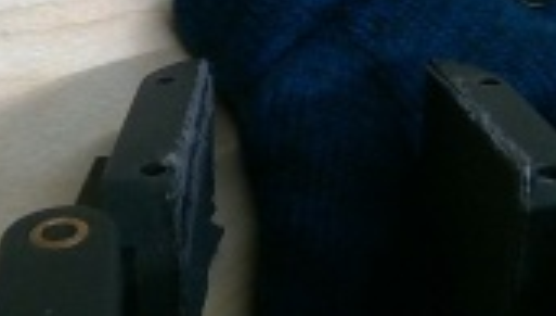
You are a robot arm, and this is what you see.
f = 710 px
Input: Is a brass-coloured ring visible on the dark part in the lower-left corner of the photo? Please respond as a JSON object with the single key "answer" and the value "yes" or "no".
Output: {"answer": "yes"}
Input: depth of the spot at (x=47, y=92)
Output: 10.3 centimeters.
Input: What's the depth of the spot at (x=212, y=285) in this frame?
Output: 11.2 centimeters.
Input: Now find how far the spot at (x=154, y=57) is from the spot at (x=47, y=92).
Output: 1.7 centimeters.
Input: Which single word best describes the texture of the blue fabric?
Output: Knitted
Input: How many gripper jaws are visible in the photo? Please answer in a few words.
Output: Two gripper jaws
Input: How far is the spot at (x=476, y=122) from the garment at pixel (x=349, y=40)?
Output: 2.5 centimeters.
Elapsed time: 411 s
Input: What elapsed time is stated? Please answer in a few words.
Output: 411 seconds
